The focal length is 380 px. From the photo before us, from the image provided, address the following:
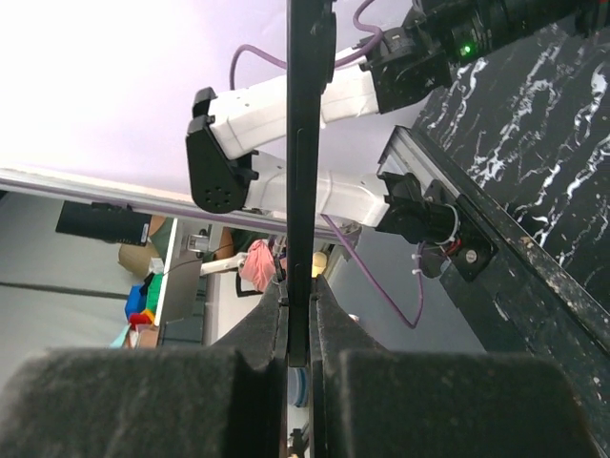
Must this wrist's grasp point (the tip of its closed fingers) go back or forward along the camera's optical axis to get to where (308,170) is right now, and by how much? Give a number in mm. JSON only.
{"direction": "back", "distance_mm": 52}

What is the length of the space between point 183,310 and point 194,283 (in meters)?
0.081

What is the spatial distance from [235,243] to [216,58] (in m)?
1.053

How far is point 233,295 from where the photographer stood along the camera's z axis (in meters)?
2.965

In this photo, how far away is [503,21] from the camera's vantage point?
1.142ft

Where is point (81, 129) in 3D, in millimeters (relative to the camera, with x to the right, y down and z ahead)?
(-433, -200, 715)

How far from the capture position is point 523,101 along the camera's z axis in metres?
0.505

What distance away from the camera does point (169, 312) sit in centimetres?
100.6

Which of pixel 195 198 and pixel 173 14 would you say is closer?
pixel 195 198

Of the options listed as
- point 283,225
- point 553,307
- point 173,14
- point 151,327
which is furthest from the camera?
point 151,327

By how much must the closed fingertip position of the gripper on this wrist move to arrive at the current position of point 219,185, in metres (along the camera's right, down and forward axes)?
(-0.100, -0.076, 0.294)

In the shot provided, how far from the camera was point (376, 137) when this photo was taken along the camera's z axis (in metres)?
0.829

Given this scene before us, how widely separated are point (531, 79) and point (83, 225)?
3.126ft

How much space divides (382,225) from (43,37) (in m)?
0.635

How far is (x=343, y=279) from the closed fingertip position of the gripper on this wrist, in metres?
0.830

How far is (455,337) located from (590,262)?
221 millimetres

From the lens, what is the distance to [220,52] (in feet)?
2.172

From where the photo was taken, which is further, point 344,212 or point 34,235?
point 34,235

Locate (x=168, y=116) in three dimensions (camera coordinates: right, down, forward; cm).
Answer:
(-26.6, -22.4, 72.0)

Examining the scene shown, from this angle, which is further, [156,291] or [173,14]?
[156,291]

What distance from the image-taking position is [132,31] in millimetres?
624

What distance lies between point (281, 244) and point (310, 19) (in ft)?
4.563

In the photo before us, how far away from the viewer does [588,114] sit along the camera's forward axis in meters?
0.415

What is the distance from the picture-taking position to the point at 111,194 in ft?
2.553

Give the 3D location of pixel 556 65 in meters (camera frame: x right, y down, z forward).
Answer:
(0.315, -0.210, 0.464)

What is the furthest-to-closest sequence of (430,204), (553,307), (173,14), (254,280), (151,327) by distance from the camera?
(151,327), (254,280), (173,14), (430,204), (553,307)

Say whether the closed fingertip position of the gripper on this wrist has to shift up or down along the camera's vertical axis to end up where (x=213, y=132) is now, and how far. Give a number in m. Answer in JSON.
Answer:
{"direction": "up", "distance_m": 0.128}
